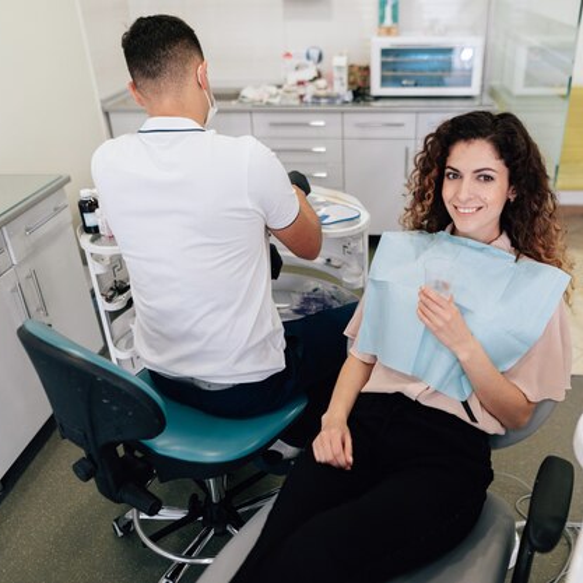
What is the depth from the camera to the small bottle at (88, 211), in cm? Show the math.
Edge pixels: (87, 189), (89, 234)
True span across the view ≈ 14.4 cm
Span in pixels = sqrt((89 - 87)^2 + (234 - 189)^2) = 45 px
Focal length ≈ 610 px
Distance from the camera = focal length * true span / span in pixels = 610 * 14.4 / 45 = 195.2 cm
